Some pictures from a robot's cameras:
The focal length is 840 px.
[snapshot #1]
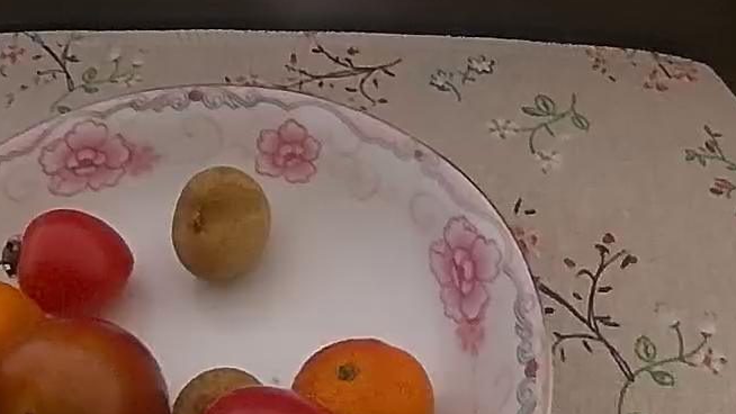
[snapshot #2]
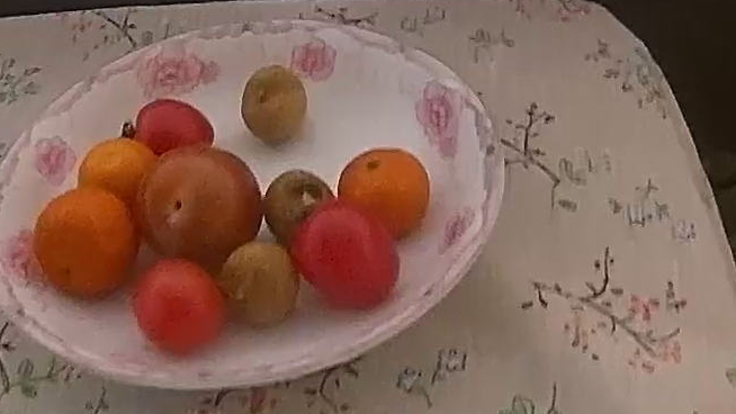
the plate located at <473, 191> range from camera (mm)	273
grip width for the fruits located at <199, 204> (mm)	40
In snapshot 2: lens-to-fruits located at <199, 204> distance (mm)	269
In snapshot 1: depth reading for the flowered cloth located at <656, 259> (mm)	219
